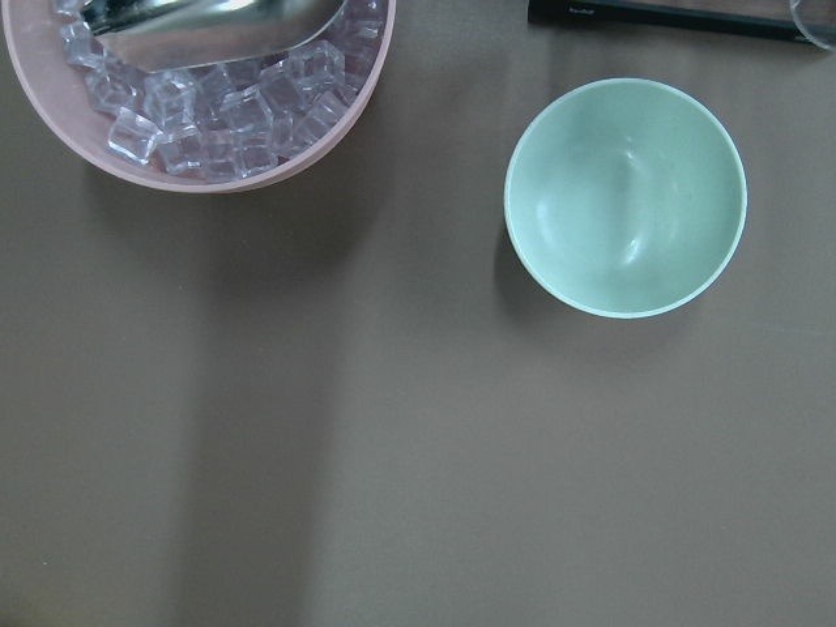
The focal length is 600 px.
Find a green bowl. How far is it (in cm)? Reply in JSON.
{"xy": [625, 183], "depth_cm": 39.1}
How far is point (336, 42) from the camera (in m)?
0.335
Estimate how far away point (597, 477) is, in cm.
39.6
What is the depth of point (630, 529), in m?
0.395
